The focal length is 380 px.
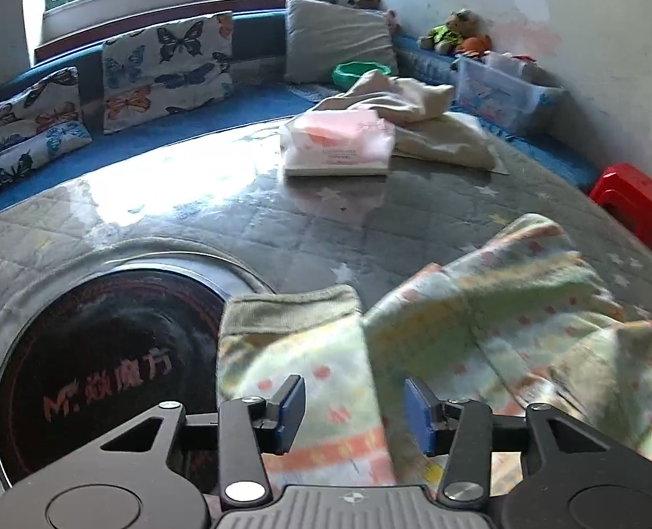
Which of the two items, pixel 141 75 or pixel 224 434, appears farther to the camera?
pixel 141 75

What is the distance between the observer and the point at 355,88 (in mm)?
525

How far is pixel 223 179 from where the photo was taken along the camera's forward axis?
41.1 cm

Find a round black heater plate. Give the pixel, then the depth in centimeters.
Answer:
(101,368), 23.5 centimeters

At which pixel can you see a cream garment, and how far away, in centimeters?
[424,110], 48.5 centimeters

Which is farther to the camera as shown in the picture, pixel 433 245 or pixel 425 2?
pixel 425 2

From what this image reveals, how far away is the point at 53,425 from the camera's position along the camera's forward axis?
196 mm

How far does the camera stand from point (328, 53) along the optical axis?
65.00 inches

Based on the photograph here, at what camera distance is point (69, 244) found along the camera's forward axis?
328 millimetres

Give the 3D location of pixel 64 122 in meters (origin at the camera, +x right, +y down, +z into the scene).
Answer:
(-1.121, -0.622, 1.230)

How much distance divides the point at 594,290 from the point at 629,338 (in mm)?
79

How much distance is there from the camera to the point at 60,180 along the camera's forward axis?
1.058 m

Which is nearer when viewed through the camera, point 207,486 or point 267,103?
point 207,486

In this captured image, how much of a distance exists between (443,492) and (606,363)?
0.803 ft

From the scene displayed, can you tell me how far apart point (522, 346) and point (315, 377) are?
0.163 meters

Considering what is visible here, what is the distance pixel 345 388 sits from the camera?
0.626 feet

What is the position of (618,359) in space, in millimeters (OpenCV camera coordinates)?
(218, 67, 212)

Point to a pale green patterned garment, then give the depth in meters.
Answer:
(479, 343), 0.257 meters

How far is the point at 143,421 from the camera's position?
82 millimetres

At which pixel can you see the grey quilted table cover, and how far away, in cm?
(252,221), 35.6 cm

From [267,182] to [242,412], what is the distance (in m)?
0.344
